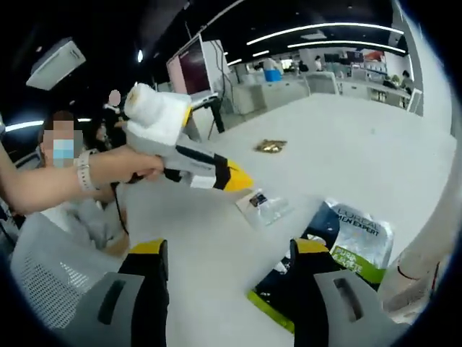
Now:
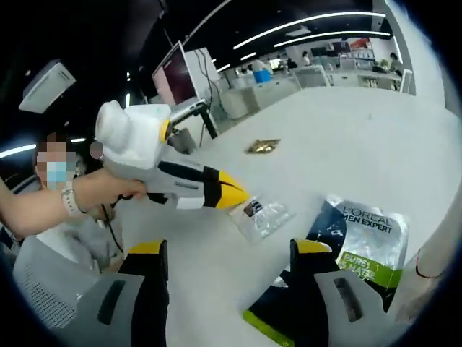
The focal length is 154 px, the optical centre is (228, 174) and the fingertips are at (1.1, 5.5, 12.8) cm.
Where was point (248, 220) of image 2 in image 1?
[253, 210]
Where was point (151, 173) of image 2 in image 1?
[172, 150]
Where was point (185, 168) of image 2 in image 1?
[198, 153]
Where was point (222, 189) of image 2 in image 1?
[231, 172]
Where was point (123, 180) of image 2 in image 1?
[145, 155]
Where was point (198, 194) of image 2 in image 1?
[210, 173]
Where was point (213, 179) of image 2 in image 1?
[222, 165]
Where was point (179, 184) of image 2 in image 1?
[194, 164]
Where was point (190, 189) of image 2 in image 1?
[204, 169]
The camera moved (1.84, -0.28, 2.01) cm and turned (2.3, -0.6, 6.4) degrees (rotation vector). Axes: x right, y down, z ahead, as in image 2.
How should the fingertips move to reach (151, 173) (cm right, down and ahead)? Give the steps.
Same point in image 1: (172, 150)
Lens distortion: too large to triangulate
Estimated depth ≈ 13.9 cm
Right of the camera ≈ -7.6 cm
Down from the camera ≈ -0.1 cm
Offset = (right, down, depth) − fingertips = (-7.6, -0.1, 13.9) − (1.1, 5.5, 12.8) = (-8.7, -5.6, 1.1) cm
If I closed now, would that point be between the fingertips? no
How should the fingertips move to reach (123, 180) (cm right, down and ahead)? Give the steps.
Same point in image 1: (145, 155)
Lens distortion: too large to triangulate
Estimated depth ≈ 13.8 cm
Right of the camera ≈ -11.3 cm
Down from the camera ≈ 0.6 cm
Offset = (right, down, depth) − fingertips = (-11.3, 0.6, 13.8) − (1.1, 5.5, 12.8) = (-12.4, -4.9, 1.0) cm
If I closed now, would that point be between the fingertips? no
